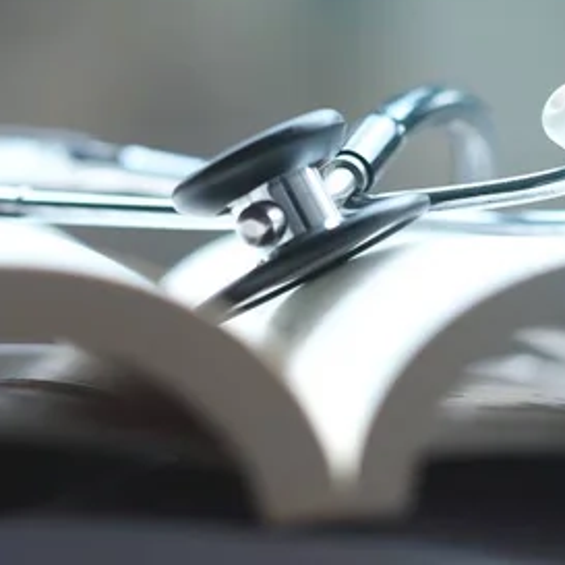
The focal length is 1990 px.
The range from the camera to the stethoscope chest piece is 34.2 centimeters.
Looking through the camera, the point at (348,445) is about 30.7 centimeters away.
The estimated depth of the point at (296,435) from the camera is 30.4 centimeters.
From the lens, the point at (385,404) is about 30.4 centimeters away.
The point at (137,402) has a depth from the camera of 33.7 centimeters.
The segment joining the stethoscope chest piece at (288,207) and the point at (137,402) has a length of 4.2 centimeters.
